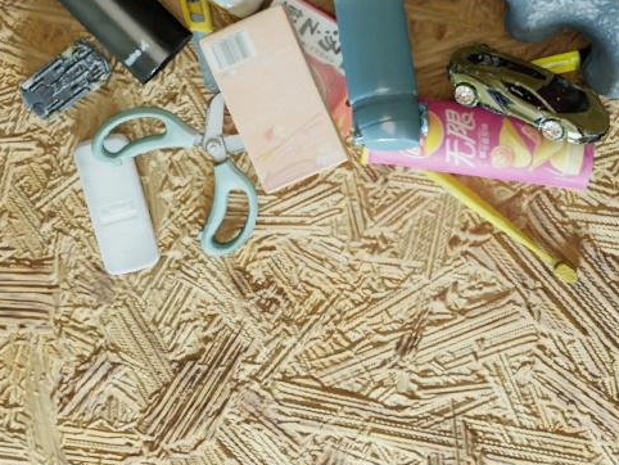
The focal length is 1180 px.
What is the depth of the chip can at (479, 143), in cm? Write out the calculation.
Edge pixels: (363, 152), (588, 182)
Physical size across the line of sight: about 21.2 cm
Size in pixels = sqrt((588 - 363)^2 + (182 - 152)^2) = 227 px
Distance from the camera = focal length * physical size / size in pixels = 1180 * 21.2 / 227 = 110.2 cm
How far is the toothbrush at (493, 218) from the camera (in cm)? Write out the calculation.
Edge pixels: (427, 170), (575, 282)
Physical size across the line of sight: about 18.0 cm
Size in pixels = sqrt((575 - 427)^2 + (282 - 170)^2) = 186 px
Distance from the camera = focal length * physical size / size in pixels = 1180 * 18.0 / 186 = 114.2 cm
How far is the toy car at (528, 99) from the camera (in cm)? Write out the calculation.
Edge pixels: (448, 62), (609, 125)
Physical size across the line of sight: about 15.8 cm
Size in pixels = sqrt((609 - 448)^2 + (125 - 62)^2) = 173 px
Distance from the camera = focal length * physical size / size in pixels = 1180 * 15.8 / 173 = 107.8 cm
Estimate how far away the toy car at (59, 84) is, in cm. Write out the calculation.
Edge pixels: (28, 109), (102, 51)
Physical size across the line of sight: about 9.0 cm
Size in pixels = sqrt((102 - 28)^2 + (109 - 51)^2) = 94 px
Distance from the camera = focal length * physical size / size in pixels = 1180 * 9.0 / 94 = 113.0 cm
